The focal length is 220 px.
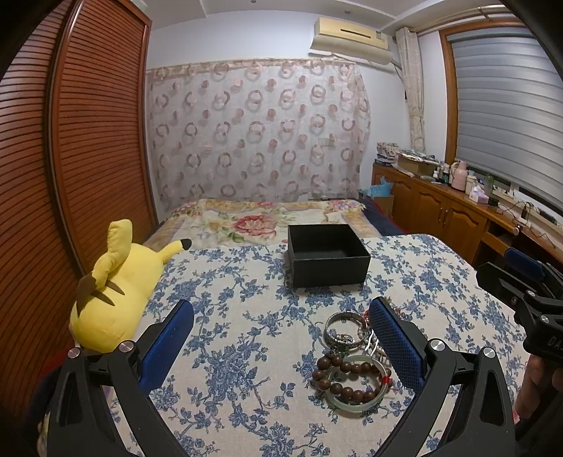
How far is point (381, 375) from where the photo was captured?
0.636 ft

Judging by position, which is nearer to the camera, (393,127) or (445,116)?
(445,116)

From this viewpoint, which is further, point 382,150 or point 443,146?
point 382,150

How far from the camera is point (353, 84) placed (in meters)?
1.760

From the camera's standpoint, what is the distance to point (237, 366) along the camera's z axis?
0.735 feet

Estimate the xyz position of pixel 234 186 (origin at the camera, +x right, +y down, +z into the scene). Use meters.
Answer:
(-0.478, -0.542, 2.149)

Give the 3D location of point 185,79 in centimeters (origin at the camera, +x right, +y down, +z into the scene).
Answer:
(-94.9, -158.2, 155.5)

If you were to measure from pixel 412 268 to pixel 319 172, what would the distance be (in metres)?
1.953

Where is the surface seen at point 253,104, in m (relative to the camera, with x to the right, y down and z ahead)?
(-0.271, -1.309, 1.802)

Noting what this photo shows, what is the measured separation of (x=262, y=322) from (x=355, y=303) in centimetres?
14.6

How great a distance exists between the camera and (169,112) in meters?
1.684

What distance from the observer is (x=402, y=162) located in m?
1.712

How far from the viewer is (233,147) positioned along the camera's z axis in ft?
6.456

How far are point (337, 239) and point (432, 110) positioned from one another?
2.182m

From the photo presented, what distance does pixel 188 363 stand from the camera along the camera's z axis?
22.1 centimetres

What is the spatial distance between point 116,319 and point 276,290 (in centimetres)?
40.3

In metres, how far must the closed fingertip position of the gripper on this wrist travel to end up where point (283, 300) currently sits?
0.209

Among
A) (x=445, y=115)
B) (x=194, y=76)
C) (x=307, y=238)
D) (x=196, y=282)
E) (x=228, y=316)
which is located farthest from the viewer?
(x=194, y=76)

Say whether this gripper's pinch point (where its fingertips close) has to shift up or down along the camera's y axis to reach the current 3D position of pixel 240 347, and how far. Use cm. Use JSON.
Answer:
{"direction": "down", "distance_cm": 10.4}

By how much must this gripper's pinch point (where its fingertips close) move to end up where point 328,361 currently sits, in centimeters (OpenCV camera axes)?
(5.3, 10.3, 8.0)

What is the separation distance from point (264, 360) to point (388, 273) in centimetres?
28.2

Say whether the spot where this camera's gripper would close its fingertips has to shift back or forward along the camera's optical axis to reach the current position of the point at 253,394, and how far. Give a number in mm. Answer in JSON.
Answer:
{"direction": "forward", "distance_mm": 61}

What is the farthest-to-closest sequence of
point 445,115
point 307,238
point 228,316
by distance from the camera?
point 445,115
point 307,238
point 228,316

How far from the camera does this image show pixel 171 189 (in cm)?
206.0

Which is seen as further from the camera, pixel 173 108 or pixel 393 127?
pixel 393 127

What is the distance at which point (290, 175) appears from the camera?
85.64 inches

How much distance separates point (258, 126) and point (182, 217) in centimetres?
123.1
